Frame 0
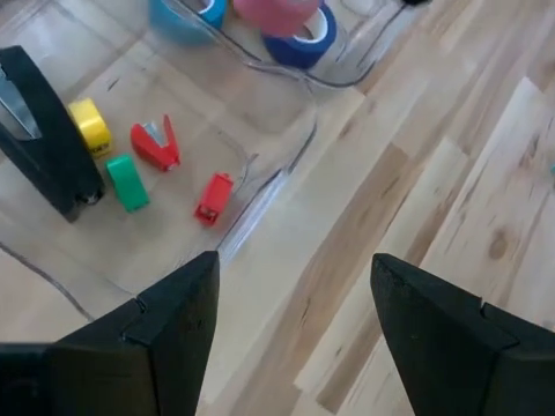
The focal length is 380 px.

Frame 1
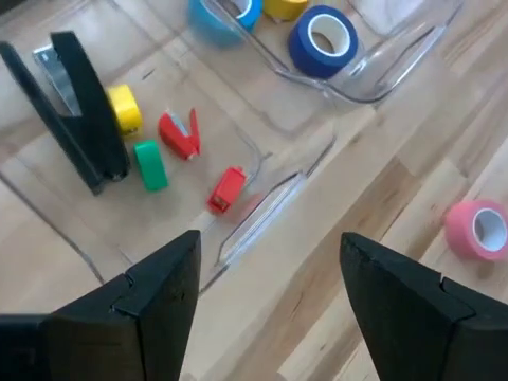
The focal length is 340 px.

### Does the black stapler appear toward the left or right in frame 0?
Left.

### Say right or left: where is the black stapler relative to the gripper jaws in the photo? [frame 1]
Left.

